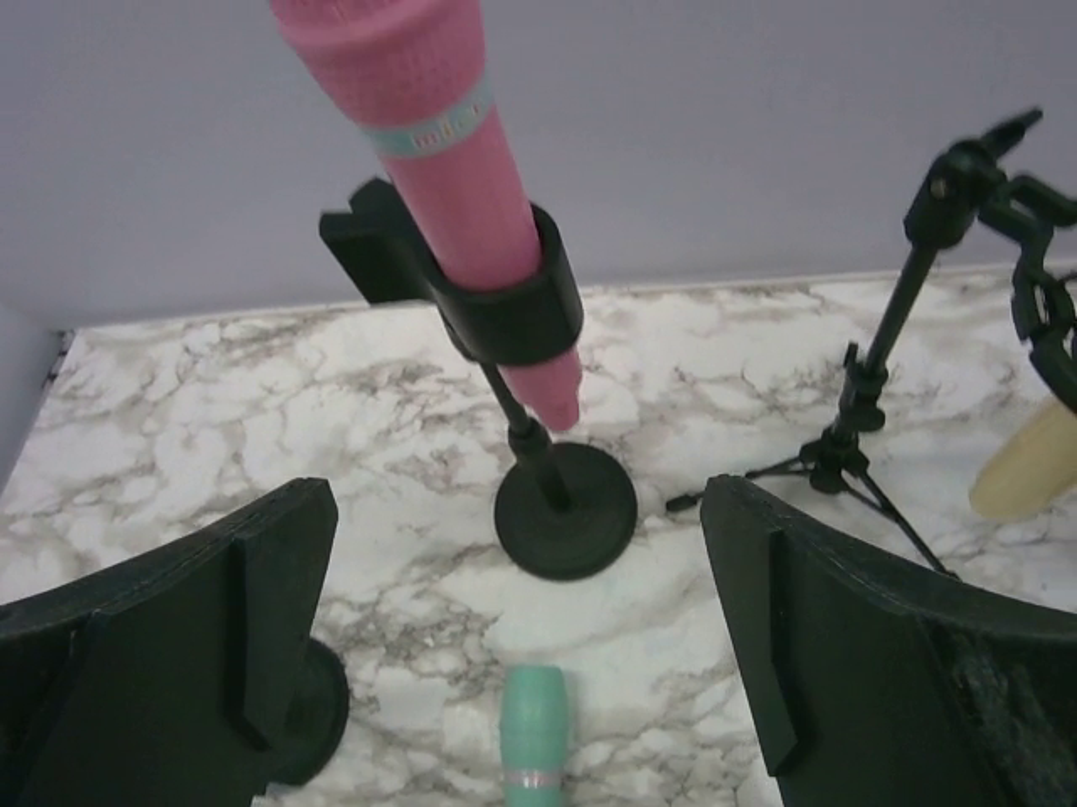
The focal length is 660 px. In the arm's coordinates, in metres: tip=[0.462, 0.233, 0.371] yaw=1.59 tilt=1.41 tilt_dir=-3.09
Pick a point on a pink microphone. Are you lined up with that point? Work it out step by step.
Pink microphone: at (401, 63)
Spot straight below the gripper: (639, 695)
Error right in the picture ≈ -0.011 m
Error up in the picture ≈ 0.074 m
Picture right, in the arm's axes = (cos(yaw), sin(yaw)) = (cos(1.59), sin(1.59)) = (-0.019, 1.000)
Picture up, in the arm's axes = (-sin(yaw), cos(yaw)) = (-1.000, -0.019)
Move = error right * picture right + error up * picture up = -0.011 * (-0.019, 1.000) + 0.074 * (-1.000, -0.019) = (-0.074, -0.012) m
New position = tip + move = (0.462, 0.233) + (-0.074, -0.012) = (0.388, 0.221) m
Length of the move = sqrt((-0.074)^2 + (-0.012)^2) = 0.075 m
Lined up (within 0.02 m)? 0.075 >= 0.02, so no
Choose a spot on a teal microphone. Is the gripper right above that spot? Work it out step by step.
Teal microphone: at (535, 696)
Spot straight below the gripper: (639, 695)
Error right in the picture ≈ -0.062 m
Error up in the picture ≈ -0.004 m
Picture right, in the arm's axes = (cos(yaw), sin(yaw)) = (cos(1.59), sin(1.59)) = (-0.019, 1.000)
Picture up, in the arm's axes = (-sin(yaw), cos(yaw)) = (-1.000, -0.019)
Move = error right * picture right + error up * picture up = -0.062 * (-0.019, 1.000) + (-0.004) * (-1.000, -0.019) = (0.005, -0.062) m
New position = tip + move = (0.462, 0.233) + (0.005, -0.062) = (0.467, 0.171) m
Length of the move = sqrt(0.005^2 + (-0.062)^2) = 0.062 m
Lined up (within 0.02 m)? 0.062 >= 0.02, so no
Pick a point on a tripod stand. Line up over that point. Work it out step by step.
Tripod stand: at (966, 180)
Spot straight below the gripper: (639, 695)
Error right in the picture ≈ 0.145 m
Error up in the picture ≈ 0.116 m
Picture right, in the arm's axes = (cos(yaw), sin(yaw)) = (cos(1.59), sin(1.59)) = (-0.019, 1.000)
Picture up, in the arm's axes = (-sin(yaw), cos(yaw)) = (-1.000, -0.019)
Move = error right * picture right + error up * picture up = 0.145 * (-0.019, 1.000) + 0.116 * (-1.000, -0.019) = (-0.119, 0.143) m
New position = tip + move = (0.462, 0.233) + (-0.119, 0.143) = (0.343, 0.376) m
Length of the move = sqrt((-0.119)^2 + 0.143^2) = 0.186 m
Already lined up (within 0.02 m)? 0.186 >= 0.02, so no
